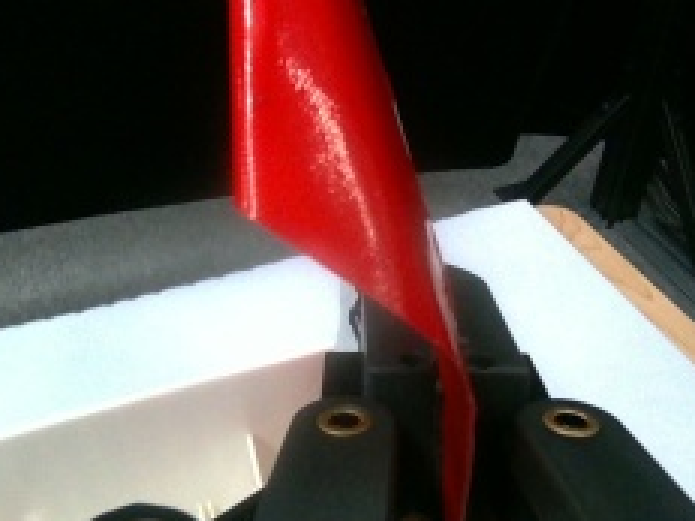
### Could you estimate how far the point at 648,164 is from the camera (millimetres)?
1394 mm from the camera.

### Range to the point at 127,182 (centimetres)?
Maybe 132 cm.

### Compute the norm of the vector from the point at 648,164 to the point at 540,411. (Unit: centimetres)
Looks like 148 cm.

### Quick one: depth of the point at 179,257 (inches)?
Roughly 55 in.

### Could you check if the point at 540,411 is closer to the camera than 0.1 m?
Yes.

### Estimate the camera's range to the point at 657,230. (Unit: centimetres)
Around 144 cm.

